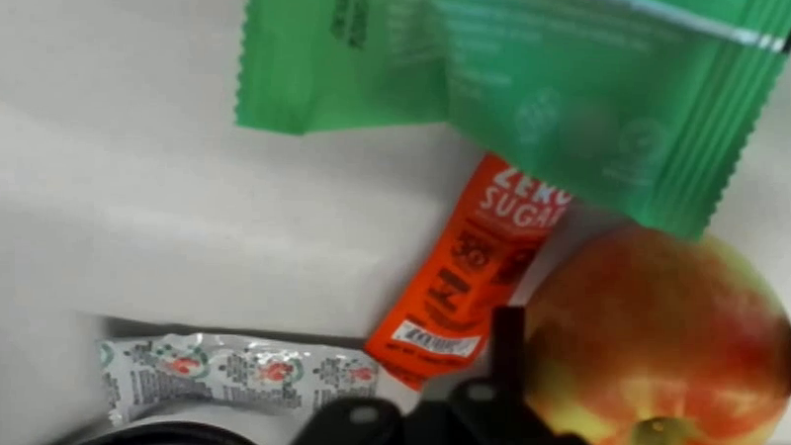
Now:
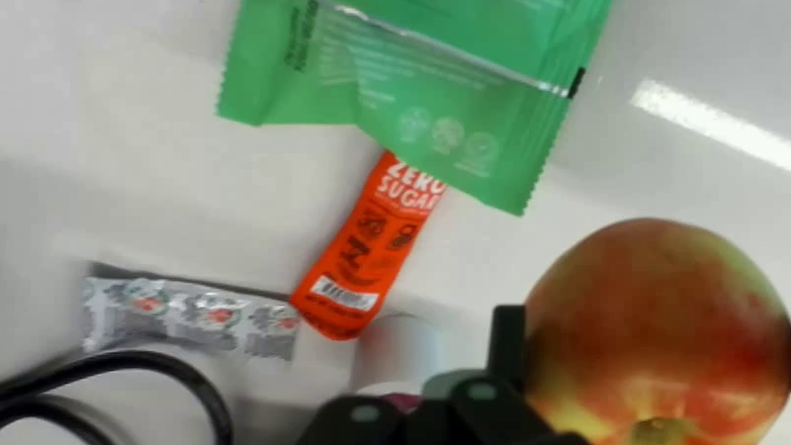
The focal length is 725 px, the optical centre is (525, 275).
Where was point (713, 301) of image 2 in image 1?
moved
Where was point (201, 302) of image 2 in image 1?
[250, 357]
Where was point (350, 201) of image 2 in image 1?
[441, 223]
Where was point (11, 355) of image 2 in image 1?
[25, 429]
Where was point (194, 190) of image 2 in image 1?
[224, 220]
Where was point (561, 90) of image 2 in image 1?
[773, 41]
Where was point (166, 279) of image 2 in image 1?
[204, 332]
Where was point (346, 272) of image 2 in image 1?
[438, 314]
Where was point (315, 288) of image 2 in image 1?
[398, 334]
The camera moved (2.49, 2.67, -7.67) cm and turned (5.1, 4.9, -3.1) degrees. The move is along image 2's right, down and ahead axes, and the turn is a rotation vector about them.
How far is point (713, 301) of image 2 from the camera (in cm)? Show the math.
Same point in image 1: it moved, so can't triangulate
Depth by eye ≈ 14.9 cm
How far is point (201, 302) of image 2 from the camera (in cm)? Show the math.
Same point in image 1: (250, 357)
Lens distortion: small
Without the rotation = (250, 357) rotated by (-5.1, -4.9, 3.1) degrees = (166, 410)
Parallax in y = 410 - 302 = 108 px
Pixels from centre = 410 - 275 = 135 px
Depth = (focal length · move down - pixels from centre · move ahead) / parallax = (725 · 2.67 - 135 · (-7.67)) / 108 = (1935.75 - (-1035.45)) / 108 = 2971.2 / 108 = 27.5 cm
